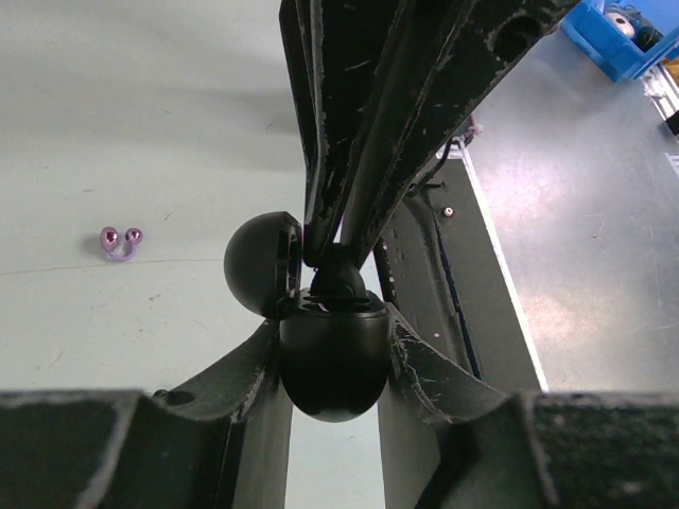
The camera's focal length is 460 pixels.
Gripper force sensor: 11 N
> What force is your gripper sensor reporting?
My gripper force sensor reads 11 N.
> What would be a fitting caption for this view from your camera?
A robot gripper holds a glossy black rounded object above a white table.
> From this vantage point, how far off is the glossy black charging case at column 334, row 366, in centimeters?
9.1
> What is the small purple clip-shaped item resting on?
The white tabletop
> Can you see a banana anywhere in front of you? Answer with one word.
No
